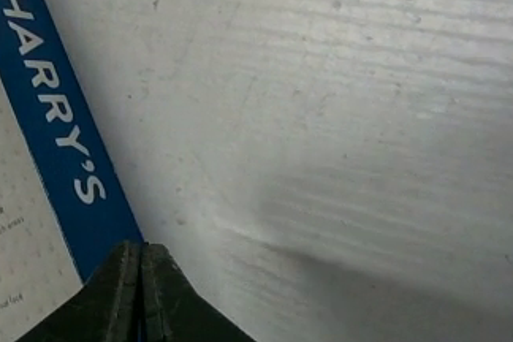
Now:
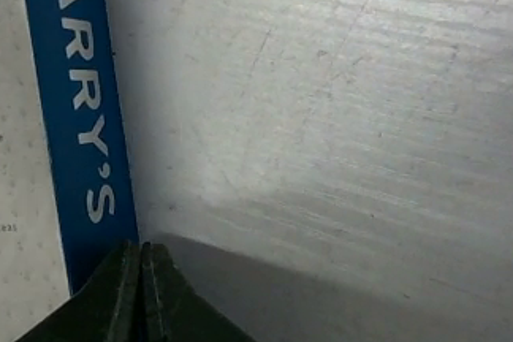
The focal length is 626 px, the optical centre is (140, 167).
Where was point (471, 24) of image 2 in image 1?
[409, 67]
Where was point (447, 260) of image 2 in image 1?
[403, 254]
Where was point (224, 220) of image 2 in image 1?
[224, 231]
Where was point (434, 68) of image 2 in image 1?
[384, 102]
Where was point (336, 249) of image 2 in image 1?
[316, 250]
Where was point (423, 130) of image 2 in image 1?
[378, 151]
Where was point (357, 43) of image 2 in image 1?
[324, 84]
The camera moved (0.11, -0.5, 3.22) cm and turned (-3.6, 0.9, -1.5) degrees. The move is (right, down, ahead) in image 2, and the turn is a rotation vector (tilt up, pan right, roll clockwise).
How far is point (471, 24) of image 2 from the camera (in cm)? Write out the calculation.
Match in image 1: (409, 67)
Lens distortion: small
With the camera's turn undone = (409, 67) rotated by (3.6, -0.9, 1.5) degrees = (404, 34)
Disparity in x = 404 − 471 = -67 px
Pixels from centre = 404 − 140 = 264 px
Depth = (focal length × move right − pixels from centre × move ahead) / disparity = (626 × 0.11 − 264 × 3.22) / (-67) = (68.86 − 850.08) / (-67) = -781.22 / (-67) = 11.7 cm
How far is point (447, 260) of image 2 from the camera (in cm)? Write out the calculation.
Match in image 1: (403, 254)
Lens distortion: small
With the camera's turn undone = (403, 254) rotated by (3.6, -0.9, 1.5) degrees = (388, 220)
Disparity in x = 388 − 447 = -59 px
Pixels from centre = 388 − 140 = 248 px
Depth = (focal length × move right − pixels from centre × move ahead) / disparity = (626 × 0.11 − 248 × 3.22) / (-59) = (68.86 − 798.56) / (-59) = -729.7 / (-59) = 12.4 cm
